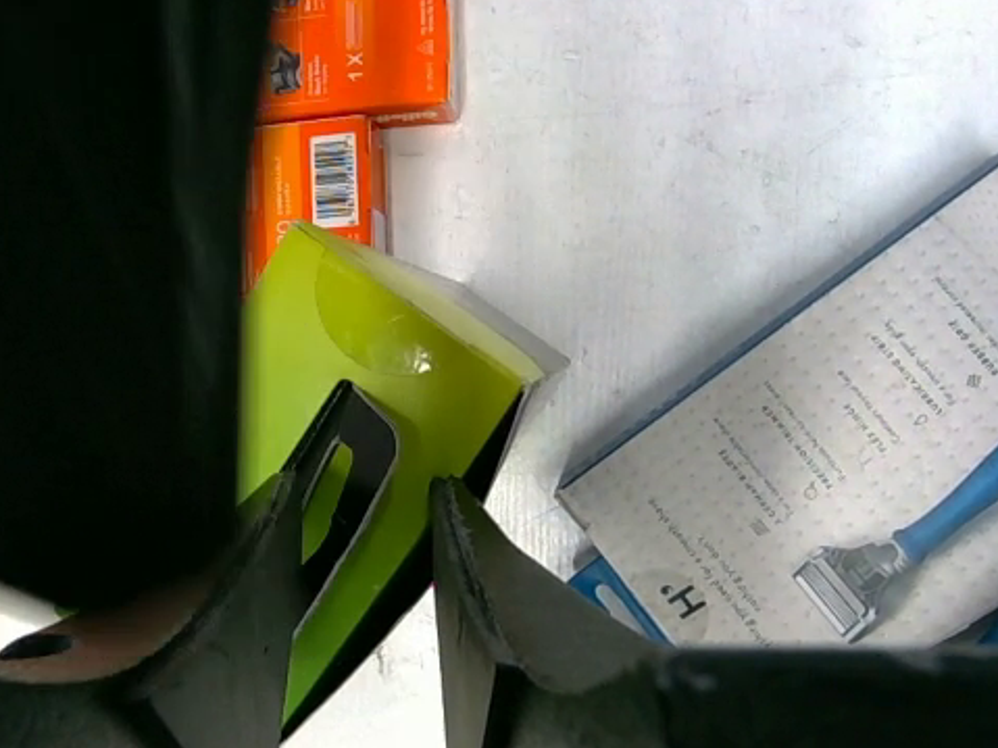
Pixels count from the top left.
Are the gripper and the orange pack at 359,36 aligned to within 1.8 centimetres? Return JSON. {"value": false}
